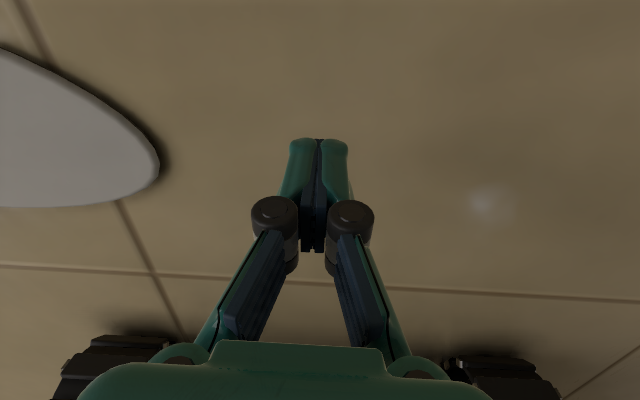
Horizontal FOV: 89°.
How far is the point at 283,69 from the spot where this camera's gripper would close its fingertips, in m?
0.074

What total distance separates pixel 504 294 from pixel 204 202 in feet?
0.899

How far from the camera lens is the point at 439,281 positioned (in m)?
0.288

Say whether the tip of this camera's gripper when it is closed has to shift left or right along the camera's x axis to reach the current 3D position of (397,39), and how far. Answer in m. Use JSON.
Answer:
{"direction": "right", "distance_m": 0.040}

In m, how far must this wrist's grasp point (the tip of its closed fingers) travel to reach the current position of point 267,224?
0.045

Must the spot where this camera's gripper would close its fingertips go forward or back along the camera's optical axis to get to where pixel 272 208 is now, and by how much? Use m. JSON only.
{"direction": "back", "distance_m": 0.034}

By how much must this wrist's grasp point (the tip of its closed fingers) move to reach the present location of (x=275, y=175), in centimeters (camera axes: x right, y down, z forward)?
(-2.9, -0.8, 8.3)

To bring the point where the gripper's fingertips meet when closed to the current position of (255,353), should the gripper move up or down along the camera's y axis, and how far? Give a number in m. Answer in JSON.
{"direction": "down", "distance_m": 0.037}

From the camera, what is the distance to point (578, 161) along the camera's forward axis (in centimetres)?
20.3

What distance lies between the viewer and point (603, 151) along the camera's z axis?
19.7 cm

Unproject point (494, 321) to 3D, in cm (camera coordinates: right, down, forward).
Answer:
(17.6, 12.3, 32.7)

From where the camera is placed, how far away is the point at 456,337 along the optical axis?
0.351 m

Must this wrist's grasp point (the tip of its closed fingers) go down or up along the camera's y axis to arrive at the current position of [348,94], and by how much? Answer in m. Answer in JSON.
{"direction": "up", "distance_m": 0.050}

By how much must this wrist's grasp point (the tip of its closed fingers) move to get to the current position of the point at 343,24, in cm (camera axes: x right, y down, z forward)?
(1.3, -7.7, 2.2)

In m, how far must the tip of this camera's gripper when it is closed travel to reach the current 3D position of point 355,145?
0.074

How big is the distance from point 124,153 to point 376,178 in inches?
6.38

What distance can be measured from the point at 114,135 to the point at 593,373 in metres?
0.556

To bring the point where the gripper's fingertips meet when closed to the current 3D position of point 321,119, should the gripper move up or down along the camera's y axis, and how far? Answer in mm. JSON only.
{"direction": "up", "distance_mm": 39}

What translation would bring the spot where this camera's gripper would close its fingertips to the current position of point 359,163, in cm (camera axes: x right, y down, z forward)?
(2.7, -1.5, 7.4)

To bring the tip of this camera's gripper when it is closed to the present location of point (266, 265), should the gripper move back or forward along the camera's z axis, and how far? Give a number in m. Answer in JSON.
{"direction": "back", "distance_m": 0.048}
